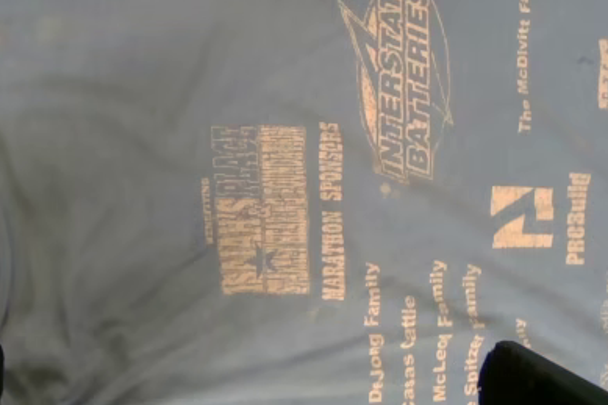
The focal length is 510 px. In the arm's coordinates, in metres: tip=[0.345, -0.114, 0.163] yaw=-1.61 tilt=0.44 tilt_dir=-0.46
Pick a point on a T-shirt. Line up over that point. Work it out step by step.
T-shirt: at (332, 130)
Where the gripper would land: (181, 227)
Gap right in the picture ≈ 0.078 m
Gap up in the picture ≈ 0.051 m
Picture right, in the arm's axes = (cos(yaw), sin(yaw)) = (cos(-1.61), sin(-1.61)) = (-0.039, -0.999)
Picture up, in the arm's axes = (-sin(yaw), cos(yaw)) = (0.999, -0.039)
Move = gap right × picture right + gap up × picture up = 0.078 × (-0.039, -0.999) + 0.051 × (0.999, -0.039) = (0.048, -0.080) m
Goal = tip + move = (0.345, -0.114) + (0.048, -0.080) = (0.393, -0.194) m
Distance to move = √(0.048² + (-0.080)²) = 0.093 m
Lined up to begin with (within 0.02 m)? 0.093 ≥ 0.02, so no
